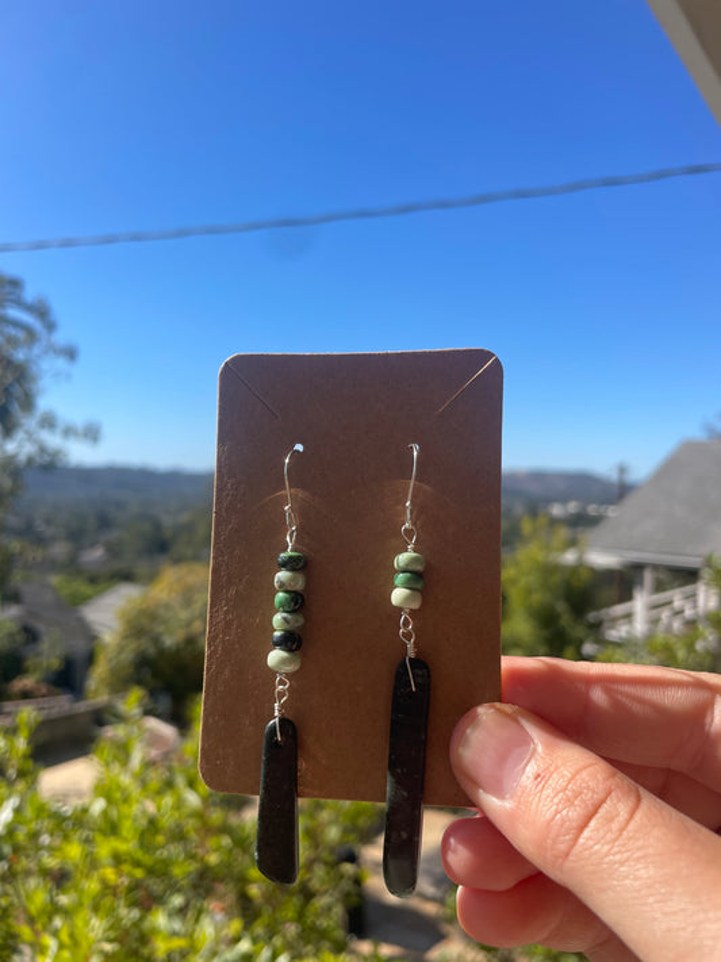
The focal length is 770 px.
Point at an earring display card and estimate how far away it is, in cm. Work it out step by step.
Location: (351, 560)
Endpoints: (318, 796), (383, 353)
Size in pixels = √((383 - 318)² + (796 - 353)²) = 448 px
Real size ≈ 9.2 cm
Depth = focal length · real size / size in pixels = 770 · 9.2 / 448 = 15.8 cm
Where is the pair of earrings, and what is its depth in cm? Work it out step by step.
Location: (402, 716)
Endpoints: (390, 890), (410, 444)
Size in pixels = √((410 - 390)² + (890 - 444)²) = 446 px
Real size ≈ 8.9 cm
Depth = focal length · real size / size in pixels = 770 · 8.9 / 446 = 15.4 cm
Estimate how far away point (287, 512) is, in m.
0.16
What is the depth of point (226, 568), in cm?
16.2
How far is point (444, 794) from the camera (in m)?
0.16
